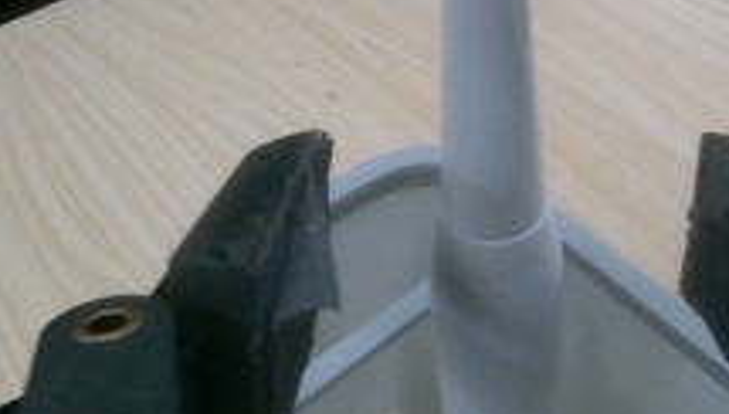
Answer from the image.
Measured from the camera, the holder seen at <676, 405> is 0.149 metres away.
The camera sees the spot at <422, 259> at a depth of 0.178 metres.
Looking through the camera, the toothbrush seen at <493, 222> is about 0.101 metres away.
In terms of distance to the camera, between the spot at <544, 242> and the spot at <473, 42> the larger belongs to the spot at <544, 242>.
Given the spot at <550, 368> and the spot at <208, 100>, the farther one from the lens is the spot at <208, 100>.
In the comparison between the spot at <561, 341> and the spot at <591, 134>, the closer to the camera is the spot at <561, 341>.
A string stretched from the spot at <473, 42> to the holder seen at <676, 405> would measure 0.105 metres.
